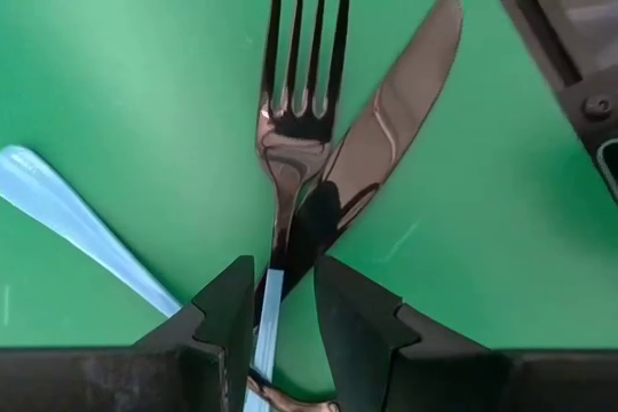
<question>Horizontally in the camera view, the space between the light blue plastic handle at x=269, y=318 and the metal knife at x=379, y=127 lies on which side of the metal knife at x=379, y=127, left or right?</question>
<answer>left</answer>
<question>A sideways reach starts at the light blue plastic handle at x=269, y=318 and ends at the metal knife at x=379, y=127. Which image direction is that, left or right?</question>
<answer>right</answer>
